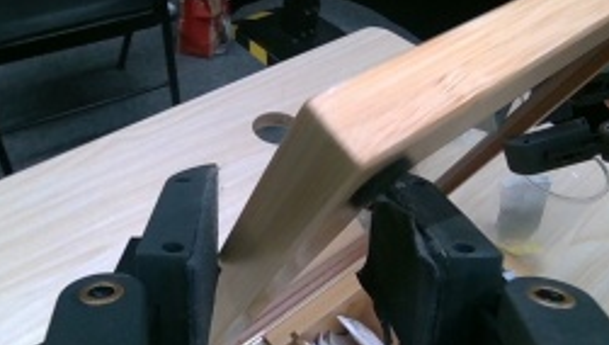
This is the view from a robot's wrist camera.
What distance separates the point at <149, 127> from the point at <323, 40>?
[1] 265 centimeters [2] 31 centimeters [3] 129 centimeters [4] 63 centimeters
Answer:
[3] 129 centimeters
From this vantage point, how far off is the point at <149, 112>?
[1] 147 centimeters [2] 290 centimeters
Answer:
[1] 147 centimeters
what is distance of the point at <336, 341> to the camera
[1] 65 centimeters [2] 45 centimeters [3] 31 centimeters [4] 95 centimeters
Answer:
[3] 31 centimeters
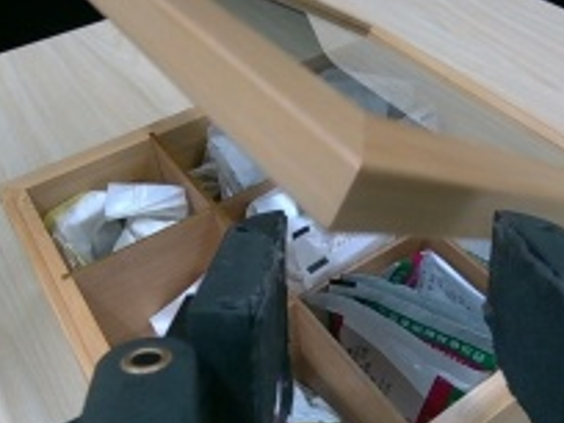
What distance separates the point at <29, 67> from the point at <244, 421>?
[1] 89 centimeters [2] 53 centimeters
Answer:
[2] 53 centimeters
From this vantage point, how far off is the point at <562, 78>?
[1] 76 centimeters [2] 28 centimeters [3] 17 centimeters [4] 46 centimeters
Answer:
[4] 46 centimeters
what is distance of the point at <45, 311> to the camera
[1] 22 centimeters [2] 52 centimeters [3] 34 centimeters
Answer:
[3] 34 centimeters
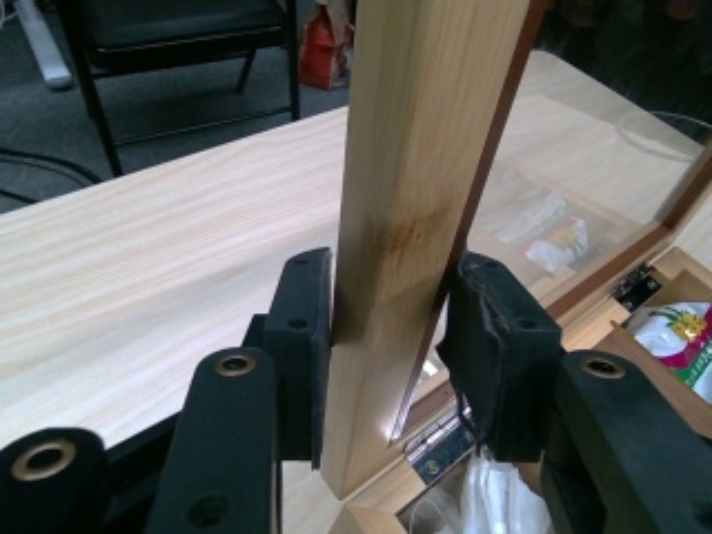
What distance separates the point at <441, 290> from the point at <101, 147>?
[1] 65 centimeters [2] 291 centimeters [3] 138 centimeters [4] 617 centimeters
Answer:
[3] 138 centimeters
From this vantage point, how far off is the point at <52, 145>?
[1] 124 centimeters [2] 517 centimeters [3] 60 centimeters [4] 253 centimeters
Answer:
[1] 124 centimeters
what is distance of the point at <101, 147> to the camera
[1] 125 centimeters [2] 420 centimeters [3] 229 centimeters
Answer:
[1] 125 centimeters
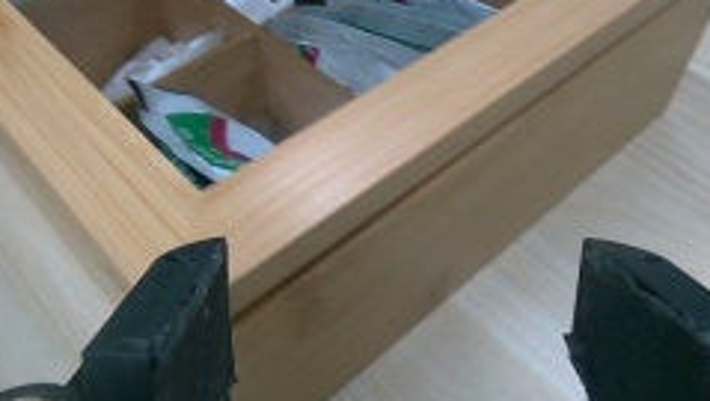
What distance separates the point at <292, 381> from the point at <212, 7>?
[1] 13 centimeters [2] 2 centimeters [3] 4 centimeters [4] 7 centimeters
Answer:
[1] 13 centimeters
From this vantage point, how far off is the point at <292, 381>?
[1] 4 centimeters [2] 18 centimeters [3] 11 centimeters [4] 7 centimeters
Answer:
[2] 18 centimeters
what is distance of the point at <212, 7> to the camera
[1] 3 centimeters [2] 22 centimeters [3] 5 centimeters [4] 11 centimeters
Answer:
[2] 22 centimeters
